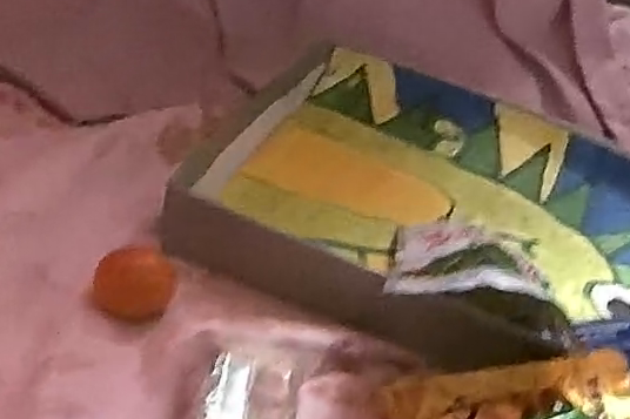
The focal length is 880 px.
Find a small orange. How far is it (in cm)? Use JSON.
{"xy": [133, 284], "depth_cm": 35.9}
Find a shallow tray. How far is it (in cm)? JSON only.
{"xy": [260, 249], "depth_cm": 39.6}
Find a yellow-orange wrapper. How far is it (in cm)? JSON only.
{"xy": [507, 413], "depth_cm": 34.3}
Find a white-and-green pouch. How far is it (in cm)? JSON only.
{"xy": [466, 261], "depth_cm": 35.8}
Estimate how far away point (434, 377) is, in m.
0.382
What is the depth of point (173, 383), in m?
0.345
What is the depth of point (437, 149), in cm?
56.1
